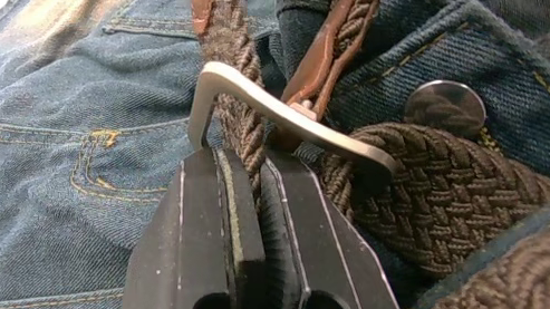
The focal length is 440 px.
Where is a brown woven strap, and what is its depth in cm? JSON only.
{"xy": [455, 194], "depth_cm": 8.4}
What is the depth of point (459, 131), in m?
0.098
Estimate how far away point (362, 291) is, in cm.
5.8
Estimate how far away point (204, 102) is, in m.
0.102
